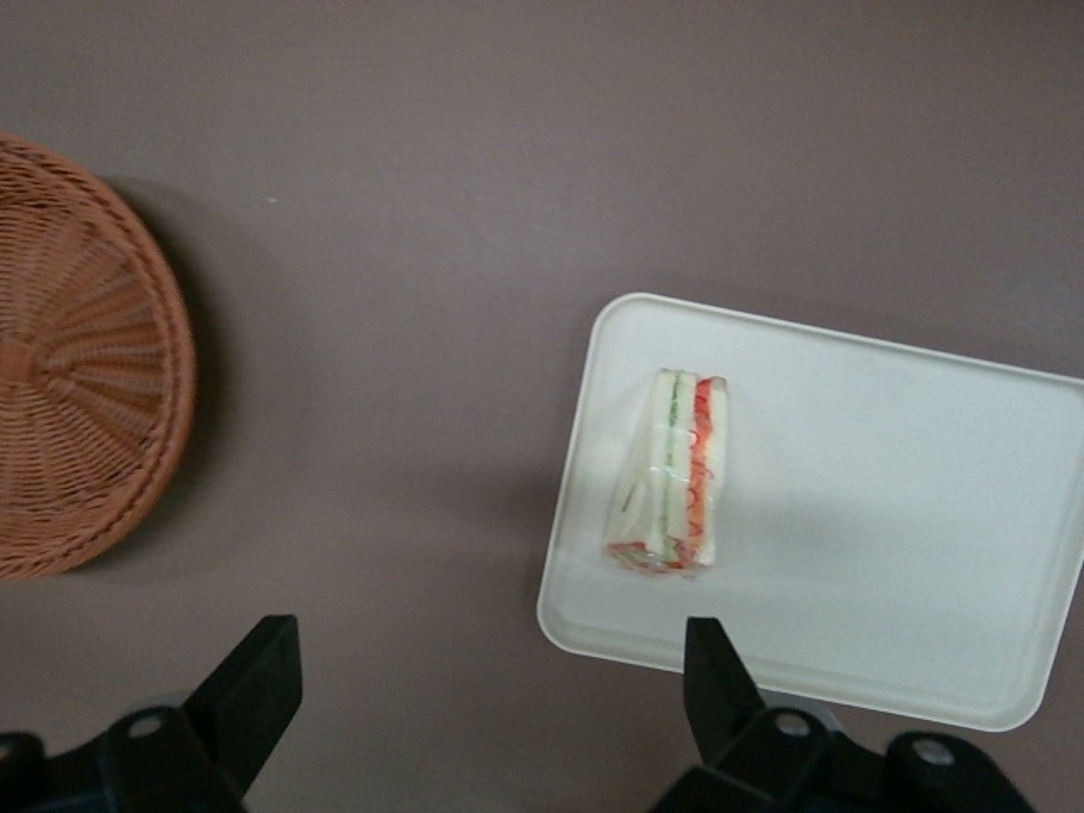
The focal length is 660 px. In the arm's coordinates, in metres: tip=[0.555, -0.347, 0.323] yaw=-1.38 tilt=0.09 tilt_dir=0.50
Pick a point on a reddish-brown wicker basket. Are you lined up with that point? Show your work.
Reddish-brown wicker basket: at (77, 358)
Going straight down, the gripper lands at: (540, 453)
Error right in the picture ≈ -0.326 m
Error up in the picture ≈ 0.074 m
Picture right, in the arm's axes = (cos(yaw), sin(yaw)) = (cos(-1.38), sin(-1.38)) = (0.190, -0.982)
Picture up, in the arm's axes = (-sin(yaw), cos(yaw)) = (0.982, 0.190)
Move = error right * picture right + error up * picture up = -0.326 * (0.190, -0.982) + 0.074 * (0.982, 0.190) = (0.011, 0.334) m
New position = tip + move = (0.555, -0.347) + (0.011, 0.334) = (0.566, -0.013) m
Distance to move = sqrt(0.011^2 + 0.334^2) = 0.334 m
Lined up (within 0.02 m)? 0.334 >= 0.02, so no
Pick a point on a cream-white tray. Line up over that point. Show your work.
Cream-white tray: at (896, 541)
Going straight down, the gripper lands at: (540, 453)
Error right in the picture ≈ 0.259 m
Error up in the picture ≈ -0.067 m
Picture right, in the arm's axes = (cos(yaw), sin(yaw)) = (cos(-1.38), sin(-1.38)) = (0.190, -0.982)
Picture up, in the arm's axes = (-sin(yaw), cos(yaw)) = (0.982, 0.190)
Move = error right * picture right + error up * picture up = 0.259 * (0.190, -0.982) + (-0.067) * (0.982, 0.190) = (-0.017, -0.267) m
New position = tip + move = (0.555, -0.347) + (-0.017, -0.267) = (0.538, -0.614) m
Distance to move = sqrt((-0.017)^2 + (-0.267)^2) = 0.268 m
Lined up to begin with (within 0.02 m)? 0.268 >= 0.02, so no
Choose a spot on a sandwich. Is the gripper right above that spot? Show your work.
Sandwich: at (678, 476)
Going straight down, the gripper lands at: (540, 453)
Error right in the picture ≈ 0.088 m
Error up in the picture ≈ -0.006 m
Picture right, in the arm's axes = (cos(yaw), sin(yaw)) = (cos(-1.38), sin(-1.38)) = (0.190, -0.982)
Picture up, in the arm's axes = (-sin(yaw), cos(yaw)) = (0.982, 0.190)
Move = error right * picture right + error up * picture up = 0.088 * (0.190, -0.982) + (-0.006) * (0.982, 0.190) = (0.011, -0.088) m
New position = tip + move = (0.555, -0.347) + (0.011, -0.088) = (0.566, -0.435) m
Distance to move = sqrt(0.011^2 + (-0.088)^2) = 0.089 m
Lined up (within 0.02 m)? 0.089 >= 0.02, so no
